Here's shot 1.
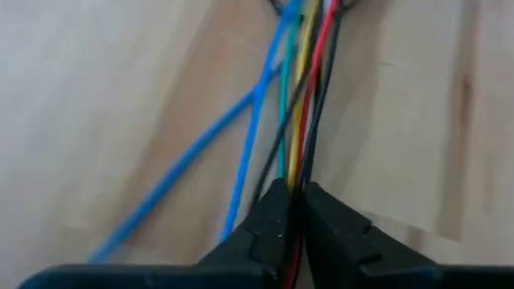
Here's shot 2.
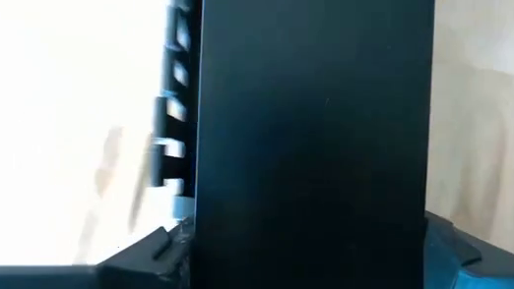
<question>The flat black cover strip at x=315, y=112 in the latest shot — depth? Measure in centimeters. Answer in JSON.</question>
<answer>{"result_cm": 7.6}</answer>
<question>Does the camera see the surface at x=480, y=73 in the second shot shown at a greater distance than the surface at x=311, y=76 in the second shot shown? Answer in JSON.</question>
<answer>{"result": true}</answer>
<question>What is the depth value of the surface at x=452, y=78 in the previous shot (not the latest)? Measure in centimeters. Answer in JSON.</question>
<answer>{"result_cm": 10.6}</answer>
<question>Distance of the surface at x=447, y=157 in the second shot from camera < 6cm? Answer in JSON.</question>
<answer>{"result": false}</answer>
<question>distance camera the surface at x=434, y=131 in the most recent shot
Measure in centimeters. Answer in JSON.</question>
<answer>{"result_cm": 13.3}</answer>
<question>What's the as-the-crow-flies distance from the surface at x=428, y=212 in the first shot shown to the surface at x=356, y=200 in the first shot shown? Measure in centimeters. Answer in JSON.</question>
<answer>{"result_cm": 2.3}</answer>
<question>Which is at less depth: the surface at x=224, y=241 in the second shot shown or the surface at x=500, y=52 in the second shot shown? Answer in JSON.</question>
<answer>{"result": "surface at x=224, y=241 in the second shot shown"}</answer>
